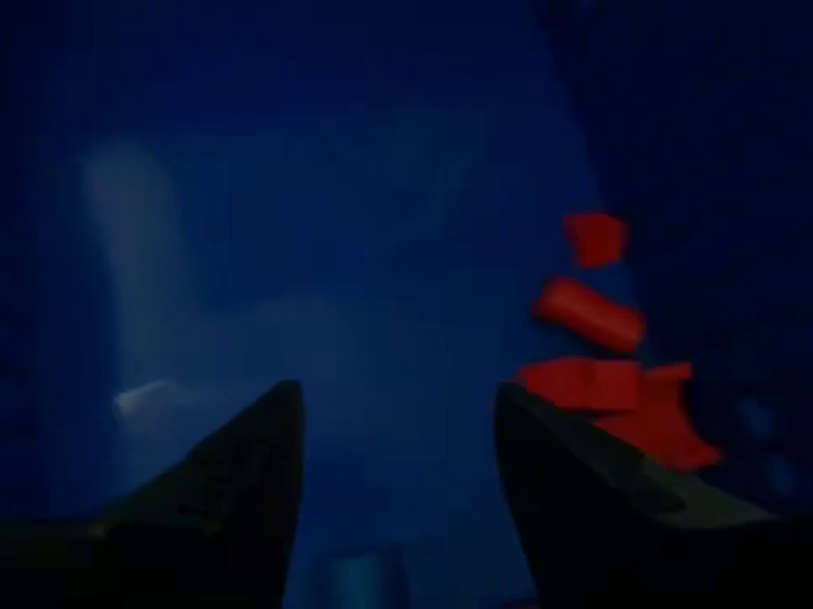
Does shifting the gripper leftward increase its distance from the red block near x=595, y=230? Reply YES or NO.
Answer: YES
Spatially speaking, is the blue bin near x=158, y=205 on the right-hand side of the gripper? Reply YES or NO.
Answer: NO
